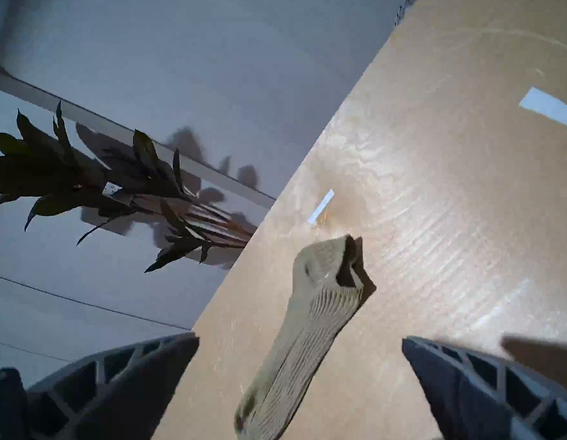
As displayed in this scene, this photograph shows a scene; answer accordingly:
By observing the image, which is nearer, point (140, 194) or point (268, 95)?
point (140, 194)

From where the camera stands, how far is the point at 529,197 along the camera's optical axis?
155mm

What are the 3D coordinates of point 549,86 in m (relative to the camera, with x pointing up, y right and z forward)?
(0.086, 0.163, 0.164)

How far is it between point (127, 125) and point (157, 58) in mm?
367

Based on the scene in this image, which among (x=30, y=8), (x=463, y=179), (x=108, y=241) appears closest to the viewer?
(x=463, y=179)

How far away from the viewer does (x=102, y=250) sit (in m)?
1.88

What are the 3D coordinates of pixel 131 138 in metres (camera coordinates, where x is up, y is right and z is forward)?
(0.408, -0.750, 1.534)

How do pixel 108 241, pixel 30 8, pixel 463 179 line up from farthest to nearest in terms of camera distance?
pixel 108 241 → pixel 30 8 → pixel 463 179

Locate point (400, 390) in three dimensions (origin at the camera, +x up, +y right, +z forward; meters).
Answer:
(-0.105, 0.072, 0.176)

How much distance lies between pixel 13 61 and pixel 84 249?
3.609 ft

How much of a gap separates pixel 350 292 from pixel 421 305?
0.171 feet

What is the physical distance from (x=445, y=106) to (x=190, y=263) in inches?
78.89

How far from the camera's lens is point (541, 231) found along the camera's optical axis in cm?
14.3

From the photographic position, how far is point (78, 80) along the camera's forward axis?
1.42 metres

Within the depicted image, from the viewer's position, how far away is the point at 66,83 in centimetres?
141.2

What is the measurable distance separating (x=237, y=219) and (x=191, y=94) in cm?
68.7

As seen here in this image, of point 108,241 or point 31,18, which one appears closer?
point 31,18

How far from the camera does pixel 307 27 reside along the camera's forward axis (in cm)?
137.2

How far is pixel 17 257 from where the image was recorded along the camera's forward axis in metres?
1.77

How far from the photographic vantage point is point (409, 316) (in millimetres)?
192

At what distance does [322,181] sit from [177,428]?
0.44 metres

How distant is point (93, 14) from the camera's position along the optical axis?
129.0cm

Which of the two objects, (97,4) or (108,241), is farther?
(108,241)
